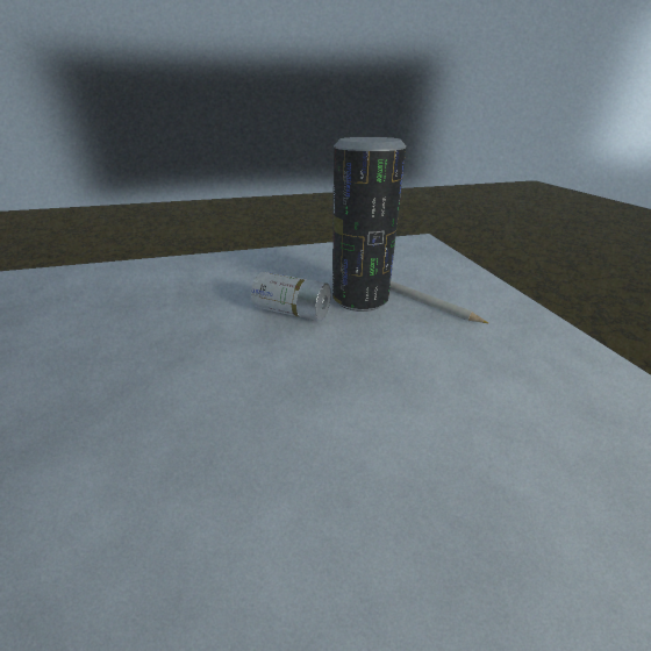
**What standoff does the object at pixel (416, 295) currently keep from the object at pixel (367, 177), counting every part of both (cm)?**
0.6

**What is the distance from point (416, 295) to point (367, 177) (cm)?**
12.1

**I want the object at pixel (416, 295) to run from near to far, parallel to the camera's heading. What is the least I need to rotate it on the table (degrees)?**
45

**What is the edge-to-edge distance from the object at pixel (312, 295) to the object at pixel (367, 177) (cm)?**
0.8

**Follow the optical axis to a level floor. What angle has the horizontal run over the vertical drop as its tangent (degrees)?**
57

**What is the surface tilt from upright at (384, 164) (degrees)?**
0

